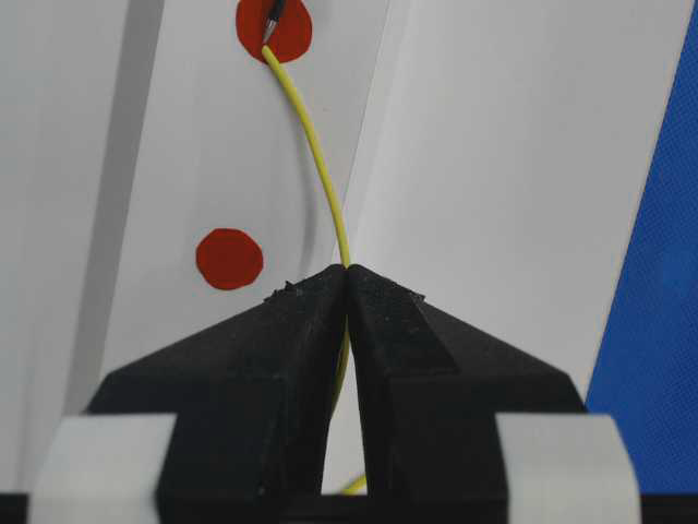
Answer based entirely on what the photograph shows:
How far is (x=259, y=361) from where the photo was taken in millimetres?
82

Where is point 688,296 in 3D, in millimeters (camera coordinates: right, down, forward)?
(110, 12, 217)

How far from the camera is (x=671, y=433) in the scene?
0.739ft

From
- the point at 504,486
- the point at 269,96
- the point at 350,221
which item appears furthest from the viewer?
the point at 350,221

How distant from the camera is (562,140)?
20.2 centimetres

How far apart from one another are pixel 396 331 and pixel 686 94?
0.153 meters

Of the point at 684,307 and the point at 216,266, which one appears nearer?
the point at 216,266

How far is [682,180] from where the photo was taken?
0.690 feet

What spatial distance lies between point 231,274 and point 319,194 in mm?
30

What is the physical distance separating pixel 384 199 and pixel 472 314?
44 mm

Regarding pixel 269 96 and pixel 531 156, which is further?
pixel 531 156

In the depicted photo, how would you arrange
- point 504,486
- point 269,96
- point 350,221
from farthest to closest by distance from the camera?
point 350,221, point 269,96, point 504,486

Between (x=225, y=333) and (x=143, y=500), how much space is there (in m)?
0.036

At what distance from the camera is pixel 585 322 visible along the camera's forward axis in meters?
0.213

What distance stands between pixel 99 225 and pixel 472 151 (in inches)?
4.23

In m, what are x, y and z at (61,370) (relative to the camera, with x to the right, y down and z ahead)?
(-0.079, 0.032, 0.199)

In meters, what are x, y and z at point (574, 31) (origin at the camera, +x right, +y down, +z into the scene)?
(0.068, -0.065, 0.198)

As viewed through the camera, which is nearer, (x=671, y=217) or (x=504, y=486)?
(x=504, y=486)

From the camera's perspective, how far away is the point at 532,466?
6.4 centimetres

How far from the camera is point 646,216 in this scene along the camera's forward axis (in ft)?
0.697

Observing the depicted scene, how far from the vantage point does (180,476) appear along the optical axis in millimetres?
63

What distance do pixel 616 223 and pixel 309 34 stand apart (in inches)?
4.31

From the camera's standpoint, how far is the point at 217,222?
17.4cm
